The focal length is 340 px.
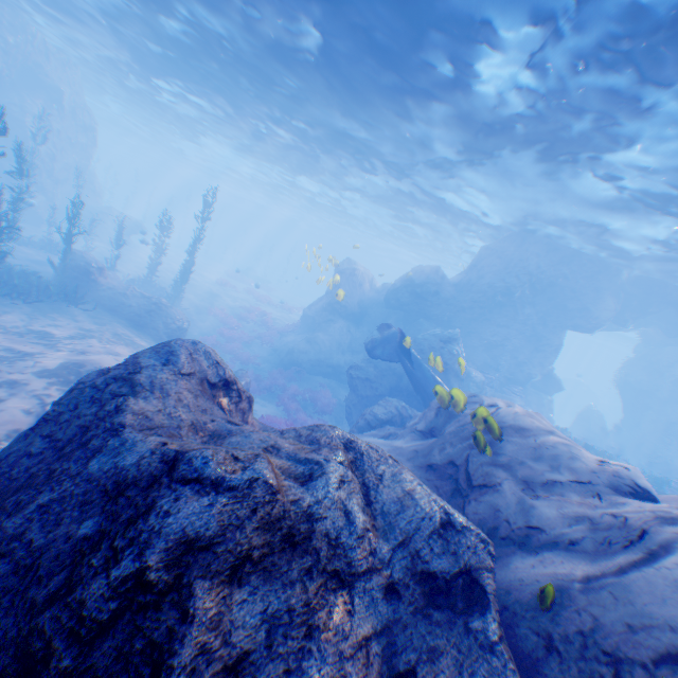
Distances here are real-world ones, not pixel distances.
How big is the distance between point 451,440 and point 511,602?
3253 millimetres

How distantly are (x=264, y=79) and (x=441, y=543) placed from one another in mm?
20066

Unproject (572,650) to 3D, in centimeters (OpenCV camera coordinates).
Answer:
(221, 296, 321)

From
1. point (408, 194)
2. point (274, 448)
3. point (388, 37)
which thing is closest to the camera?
point (274, 448)

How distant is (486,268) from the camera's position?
22531mm

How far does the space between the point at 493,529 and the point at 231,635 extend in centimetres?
417

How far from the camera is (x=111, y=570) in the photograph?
2.11m

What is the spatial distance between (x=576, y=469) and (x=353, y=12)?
1305cm

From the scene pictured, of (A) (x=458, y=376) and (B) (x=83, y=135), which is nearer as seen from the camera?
(A) (x=458, y=376)

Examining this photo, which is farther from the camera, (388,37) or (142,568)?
(388,37)

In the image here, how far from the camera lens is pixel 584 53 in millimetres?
8312

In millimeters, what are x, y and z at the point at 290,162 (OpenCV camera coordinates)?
(-4150, -15187, 29188)

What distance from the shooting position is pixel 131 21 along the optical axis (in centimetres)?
1609

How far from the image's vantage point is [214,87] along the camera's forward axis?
19.8m

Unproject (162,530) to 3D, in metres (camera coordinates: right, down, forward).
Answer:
(-1.18, 1.28, 2.27)

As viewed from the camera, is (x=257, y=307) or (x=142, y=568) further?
(x=257, y=307)

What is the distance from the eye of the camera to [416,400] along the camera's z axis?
15891mm

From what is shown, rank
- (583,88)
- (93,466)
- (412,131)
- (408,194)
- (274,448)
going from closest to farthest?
1. (93,466)
2. (274,448)
3. (583,88)
4. (412,131)
5. (408,194)

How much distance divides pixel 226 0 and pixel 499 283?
1951 centimetres

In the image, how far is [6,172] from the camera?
44.9 feet

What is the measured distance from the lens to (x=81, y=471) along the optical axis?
2.88 meters

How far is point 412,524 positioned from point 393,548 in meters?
0.33

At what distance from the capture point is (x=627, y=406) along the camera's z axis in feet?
97.9
